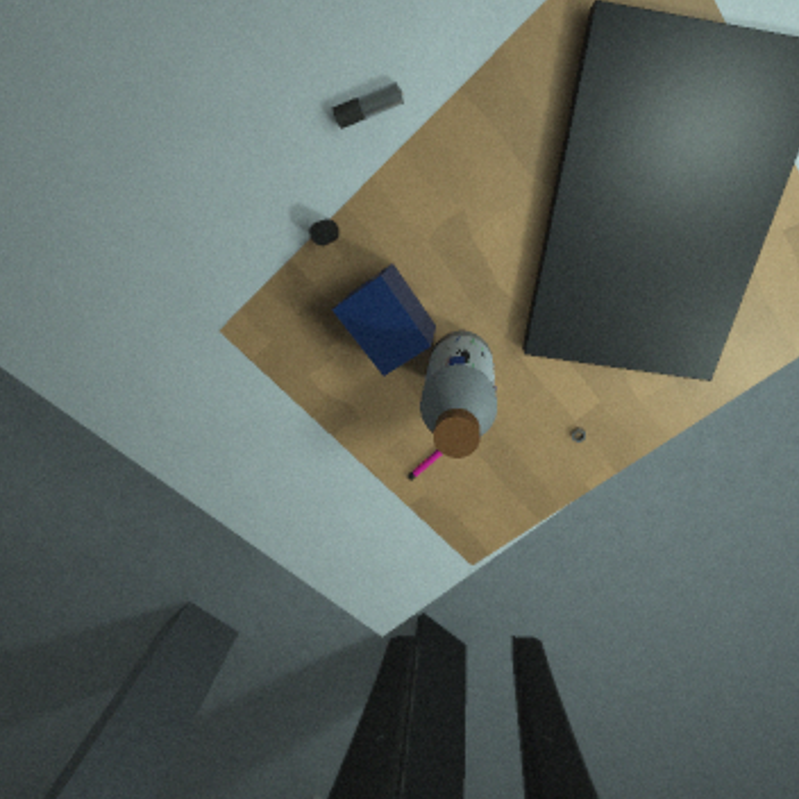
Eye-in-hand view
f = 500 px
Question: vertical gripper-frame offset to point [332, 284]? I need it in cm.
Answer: up: 1.3 centimeters

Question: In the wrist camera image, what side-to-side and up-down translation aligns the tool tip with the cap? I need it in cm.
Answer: left: 11.2 centimeters and up: 5.7 centimeters

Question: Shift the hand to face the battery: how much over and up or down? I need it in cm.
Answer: left: 7.1 centimeters and up: 14.1 centimeters

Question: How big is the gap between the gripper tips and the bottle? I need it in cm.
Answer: 23.9 centimeters

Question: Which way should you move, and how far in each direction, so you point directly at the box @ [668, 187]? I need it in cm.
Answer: right: 14.8 centimeters and up: 8.8 centimeters

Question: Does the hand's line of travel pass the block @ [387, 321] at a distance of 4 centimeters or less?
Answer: nope

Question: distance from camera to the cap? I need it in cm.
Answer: 38.3 centimeters

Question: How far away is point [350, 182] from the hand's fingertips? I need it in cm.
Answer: 37.9 centimeters

